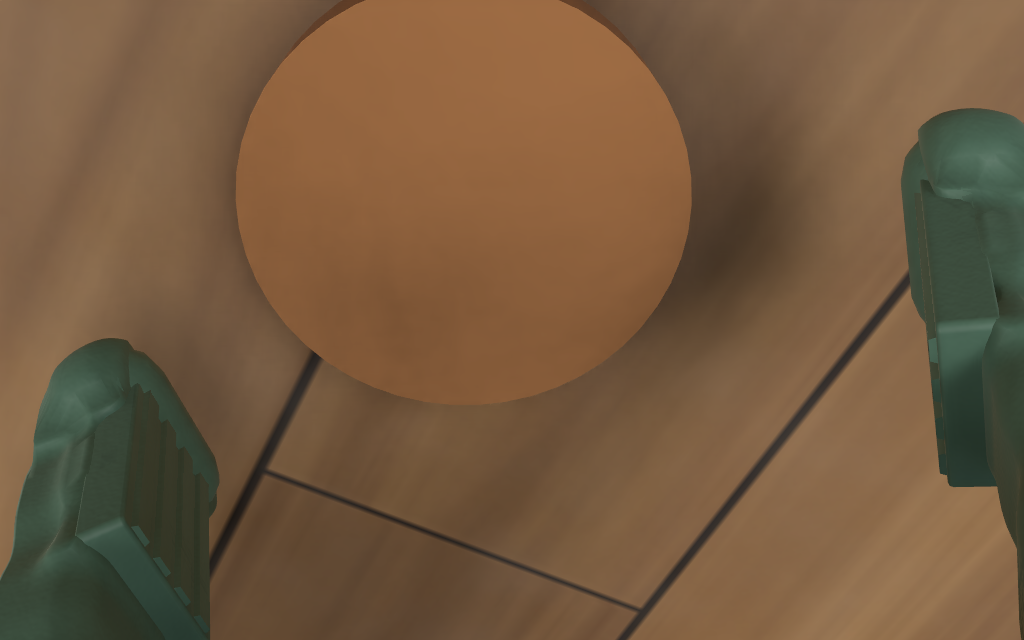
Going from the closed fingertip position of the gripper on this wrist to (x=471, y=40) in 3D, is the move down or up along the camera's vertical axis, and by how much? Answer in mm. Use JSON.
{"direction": "up", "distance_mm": 40}

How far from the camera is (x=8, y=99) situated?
15.6cm

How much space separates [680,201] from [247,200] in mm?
68

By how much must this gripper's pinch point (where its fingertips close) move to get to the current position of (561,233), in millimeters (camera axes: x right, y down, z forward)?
(6, -14, 21)

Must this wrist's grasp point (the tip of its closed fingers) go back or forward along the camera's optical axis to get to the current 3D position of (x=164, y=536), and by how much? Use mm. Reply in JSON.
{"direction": "back", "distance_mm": 23}

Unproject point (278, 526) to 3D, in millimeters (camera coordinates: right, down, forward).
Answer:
(-48, 43, 200)

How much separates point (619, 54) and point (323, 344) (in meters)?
0.068

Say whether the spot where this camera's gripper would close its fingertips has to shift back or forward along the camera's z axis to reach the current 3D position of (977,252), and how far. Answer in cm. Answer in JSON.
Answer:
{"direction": "back", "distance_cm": 3.6}

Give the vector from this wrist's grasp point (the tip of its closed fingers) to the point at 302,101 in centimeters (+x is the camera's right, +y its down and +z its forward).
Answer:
(-3.3, -3.2, 0.9)

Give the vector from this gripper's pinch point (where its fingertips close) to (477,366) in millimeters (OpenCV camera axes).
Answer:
(-8, 8, 32)

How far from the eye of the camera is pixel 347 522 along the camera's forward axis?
200 mm

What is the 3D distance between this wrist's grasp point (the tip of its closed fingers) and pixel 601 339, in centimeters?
3.4

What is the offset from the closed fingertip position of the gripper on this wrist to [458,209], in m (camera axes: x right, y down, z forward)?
(-0.011, -0.017, 0.018)

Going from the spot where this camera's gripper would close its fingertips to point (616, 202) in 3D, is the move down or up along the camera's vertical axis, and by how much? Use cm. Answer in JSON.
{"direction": "up", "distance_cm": 1.8}

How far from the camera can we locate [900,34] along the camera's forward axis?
15.7cm

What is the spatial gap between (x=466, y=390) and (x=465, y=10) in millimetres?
65

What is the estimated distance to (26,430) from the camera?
7.33 inches

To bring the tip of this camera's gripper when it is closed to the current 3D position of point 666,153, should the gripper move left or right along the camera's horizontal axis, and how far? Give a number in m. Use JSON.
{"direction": "right", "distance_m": 0.022}

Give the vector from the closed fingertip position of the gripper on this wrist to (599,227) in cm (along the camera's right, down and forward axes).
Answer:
(1.2, -1.4, 2.1)

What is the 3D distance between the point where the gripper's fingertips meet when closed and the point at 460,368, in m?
0.035
